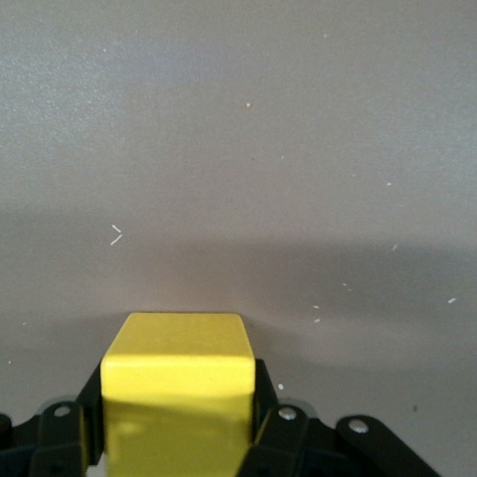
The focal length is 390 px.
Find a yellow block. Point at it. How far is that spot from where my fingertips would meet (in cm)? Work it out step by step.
Where the fingertips would meet: at (185, 380), depth ≈ 16.4 cm
Yellow block: at (179, 370), depth ≈ 12.8 cm
Forward = object depth - fingertip depth = 12.8 - 16.4 = -3.6 cm
Right of the fingertips ≈ 0.0 cm
Down from the fingertips ≈ -1.6 cm
Distance = √(forward² + right² + down²) = √((-3.6)² + 0.0² + (-1.6)²) = 3.9 cm
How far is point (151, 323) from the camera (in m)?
0.160
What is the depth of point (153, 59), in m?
0.154
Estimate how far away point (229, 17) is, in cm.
15.1
